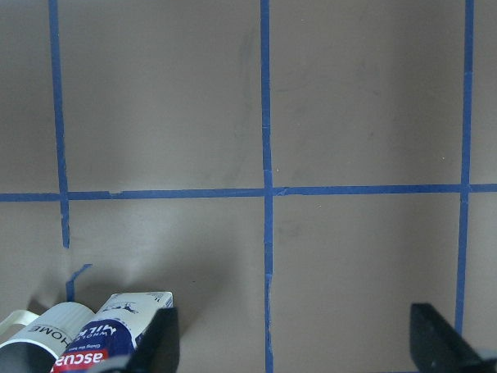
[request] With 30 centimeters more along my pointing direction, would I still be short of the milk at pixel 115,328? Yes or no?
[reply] no
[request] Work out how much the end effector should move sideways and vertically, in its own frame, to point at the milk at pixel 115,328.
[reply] left 16 centimeters / down 12 centimeters
